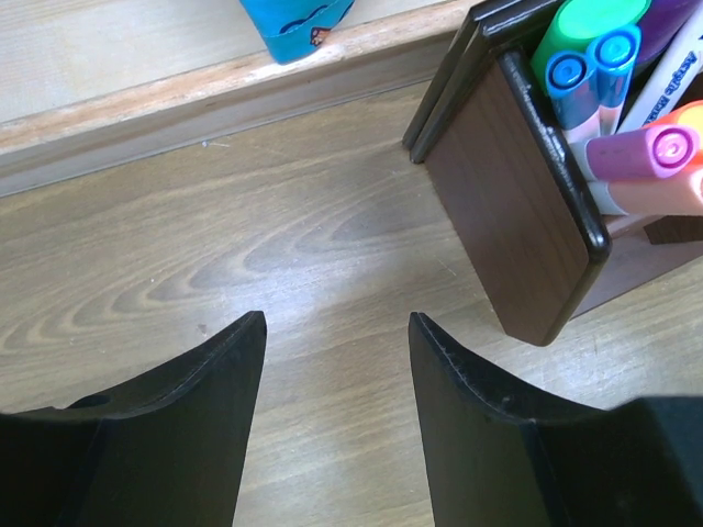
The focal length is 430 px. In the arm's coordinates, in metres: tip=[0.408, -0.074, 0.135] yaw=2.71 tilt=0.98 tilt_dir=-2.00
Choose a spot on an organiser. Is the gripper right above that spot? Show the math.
Organiser: pixel (550, 258)
Going straight down, the gripper lands at: (345, 318)
Error right in the picture ≈ 0.080 m
Error up in the picture ≈ 0.022 m
Picture right, in the arm's axes = (cos(yaw), sin(yaw)) = (cos(2.71), sin(2.71)) = (-0.908, 0.418)
Picture up, in the arm's axes = (-sin(yaw), cos(yaw)) = (-0.418, -0.908)
Move = error right * picture right + error up * picture up = 0.080 * (-0.908, 0.418) + 0.022 * (-0.418, -0.908) = (-0.082, 0.013) m
Target = tip + move = (0.408, -0.074) + (-0.082, 0.013) = (0.326, -0.061) m
Length of the move = sqrt((-0.082)^2 + 0.013^2) = 0.083 m
Lined up (within 0.02 m)? 0.083 >= 0.02, so no
